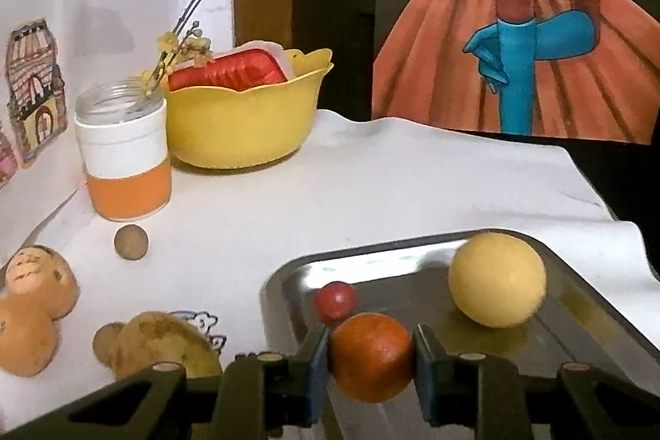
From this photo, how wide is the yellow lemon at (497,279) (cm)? 6.0 cm.
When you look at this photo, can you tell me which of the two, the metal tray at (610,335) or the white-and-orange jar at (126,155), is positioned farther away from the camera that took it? The white-and-orange jar.
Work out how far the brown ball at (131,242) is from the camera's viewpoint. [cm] 32.5 cm.
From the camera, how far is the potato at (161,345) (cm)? 19.3 cm.
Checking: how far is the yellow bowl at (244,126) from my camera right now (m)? 0.422 m.
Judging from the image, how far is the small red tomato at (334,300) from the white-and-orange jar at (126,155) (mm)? 216 mm.
